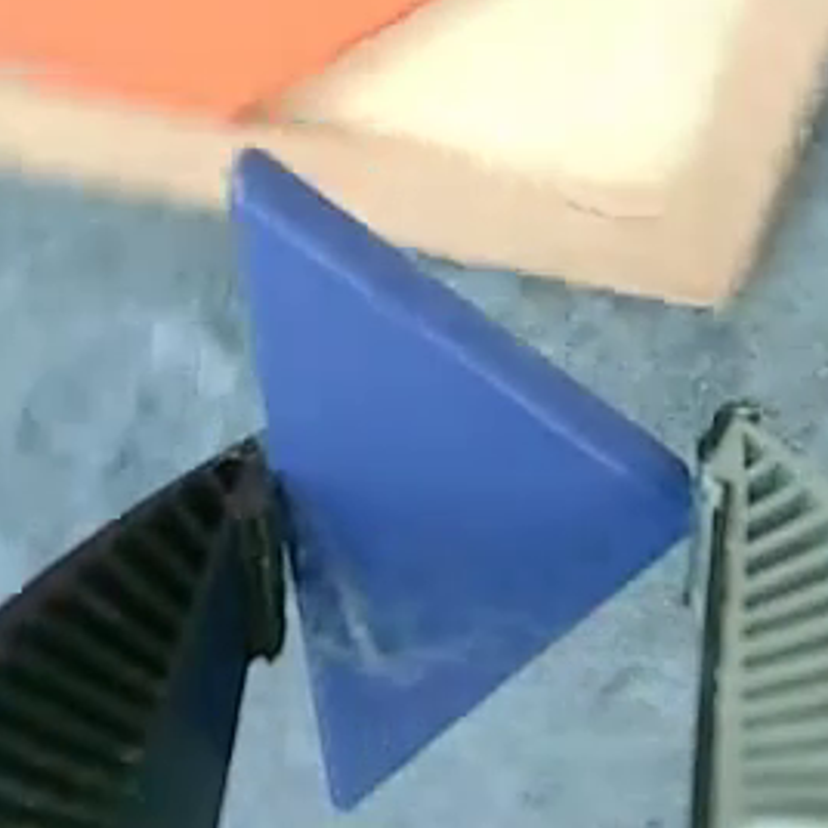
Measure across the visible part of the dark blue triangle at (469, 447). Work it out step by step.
True size ≈ 2.9 cm
Endpoints: (282, 482), (625, 418)
Size in the image = √((625 − 282)² + (482 − 418)²) = 349 px
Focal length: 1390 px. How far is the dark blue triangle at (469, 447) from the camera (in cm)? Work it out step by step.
Depth = focal length × true size ÷ size in the image = 1390 × 2.9 ÷ 349 = 11.6 cm
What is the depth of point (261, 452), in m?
0.12
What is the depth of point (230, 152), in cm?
14.4
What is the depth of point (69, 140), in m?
0.14
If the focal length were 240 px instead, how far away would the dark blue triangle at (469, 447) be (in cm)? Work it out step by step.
Depth = focal length × true size ÷ size in the image = 240 × 2.9 ÷ 349 = 2.0 cm
